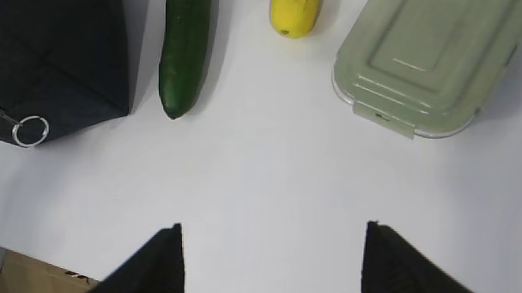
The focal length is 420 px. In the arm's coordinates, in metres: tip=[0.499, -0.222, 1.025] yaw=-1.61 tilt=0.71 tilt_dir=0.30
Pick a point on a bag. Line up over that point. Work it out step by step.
Bag: at (62, 25)
Spot straight below the gripper: (342, 260)
Error right in the image ≈ -0.202 m
Error up in the image ≈ 0.182 m
Image right, in the arm's axes = (cos(yaw), sin(yaw)) = (cos(-1.61), sin(-1.61)) = (-0.039, -0.999)
Image up, in the arm's axes = (-sin(yaw), cos(yaw)) = (0.999, -0.039)
Move = error right × image right + error up × image up = -0.202 × (-0.039, -0.999) + 0.182 × (0.999, -0.039) = (0.190, 0.195) m
Target = tip + move = (0.499, -0.222) + (0.190, 0.195) = (0.689, -0.027) m
Length of the move = √(0.190² + 0.195²) = 0.272 m
Lined up before moving (within 0.02 m)? 0.272 ≥ 0.02, so no
